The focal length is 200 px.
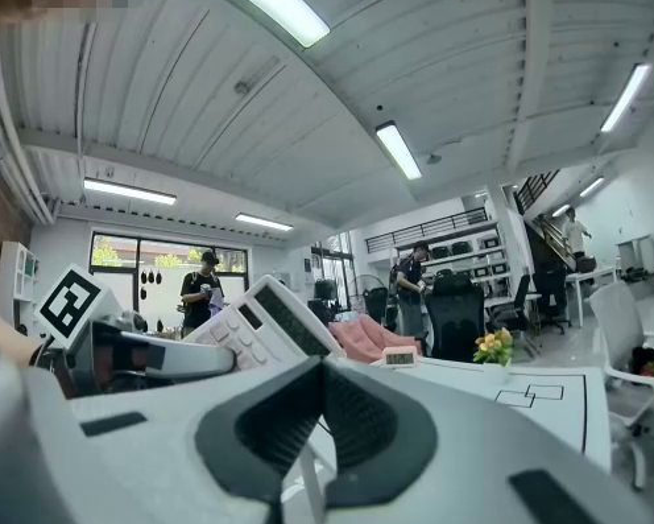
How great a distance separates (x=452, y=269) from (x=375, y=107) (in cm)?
275.1

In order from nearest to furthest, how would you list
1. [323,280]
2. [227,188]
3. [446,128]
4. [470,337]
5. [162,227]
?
[470,337] < [446,128] < [227,188] < [162,227] < [323,280]

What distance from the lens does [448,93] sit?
149.0 centimetres

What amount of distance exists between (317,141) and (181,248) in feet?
12.185

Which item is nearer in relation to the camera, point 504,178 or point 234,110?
point 234,110

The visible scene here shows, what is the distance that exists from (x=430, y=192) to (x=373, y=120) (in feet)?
7.492

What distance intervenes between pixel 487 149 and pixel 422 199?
1.539 metres

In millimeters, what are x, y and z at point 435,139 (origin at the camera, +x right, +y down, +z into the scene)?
(1433, -1615, 2195)

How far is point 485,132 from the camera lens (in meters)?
1.933

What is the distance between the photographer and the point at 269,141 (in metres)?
2.047

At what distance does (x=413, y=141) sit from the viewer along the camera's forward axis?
7.392ft

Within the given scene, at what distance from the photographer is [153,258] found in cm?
334.0

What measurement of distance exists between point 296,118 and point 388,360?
7.251ft

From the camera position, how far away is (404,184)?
119.25 inches

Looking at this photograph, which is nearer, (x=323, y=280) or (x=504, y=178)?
(x=504, y=178)

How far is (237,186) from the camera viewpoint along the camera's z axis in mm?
2771

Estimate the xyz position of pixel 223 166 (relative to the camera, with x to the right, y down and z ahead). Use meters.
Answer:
(-1.364, -1.257, 2.313)

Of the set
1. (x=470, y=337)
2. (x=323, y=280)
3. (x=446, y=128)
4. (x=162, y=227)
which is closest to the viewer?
(x=470, y=337)

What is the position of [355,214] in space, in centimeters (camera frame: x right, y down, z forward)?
(64.9, -109.2, 448.0)

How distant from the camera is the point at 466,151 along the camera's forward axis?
2.408m

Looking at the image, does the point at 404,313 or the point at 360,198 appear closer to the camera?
the point at 404,313

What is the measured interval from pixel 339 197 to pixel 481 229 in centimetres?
256.1

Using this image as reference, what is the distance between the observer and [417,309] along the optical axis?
2441 mm
